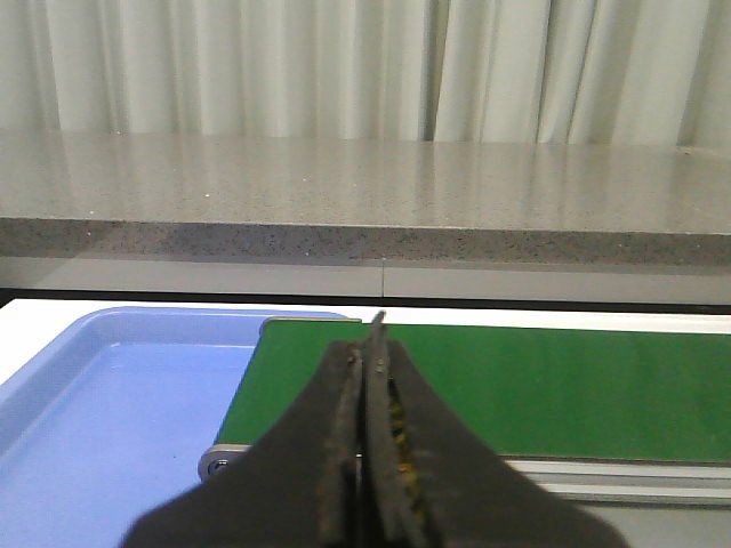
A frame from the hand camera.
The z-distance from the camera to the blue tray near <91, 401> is 450mm.
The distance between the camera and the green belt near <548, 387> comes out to 371mm.
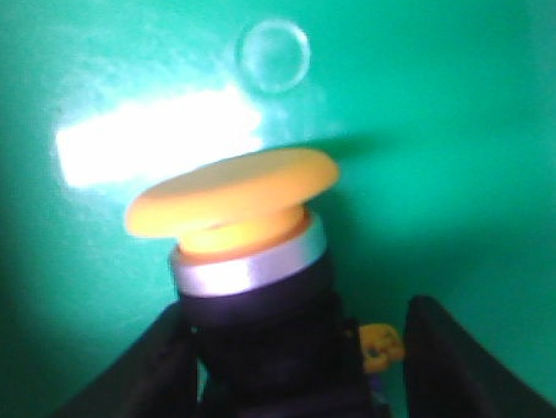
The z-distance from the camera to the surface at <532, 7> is 124mm.
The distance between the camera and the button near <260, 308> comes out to 100mm.
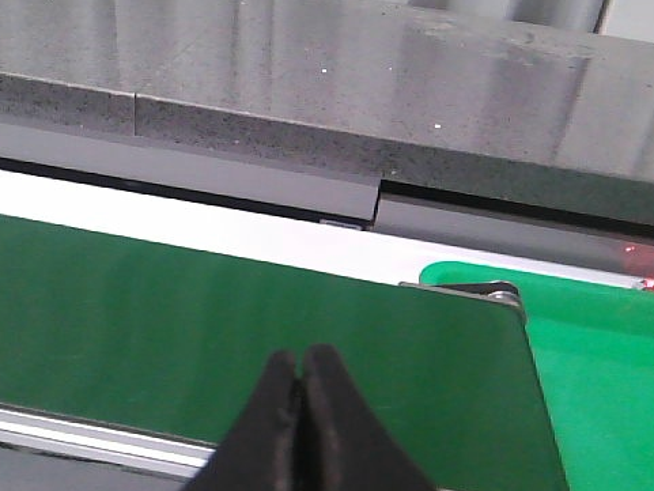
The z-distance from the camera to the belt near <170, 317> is 364mm.
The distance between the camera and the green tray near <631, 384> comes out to 489mm.
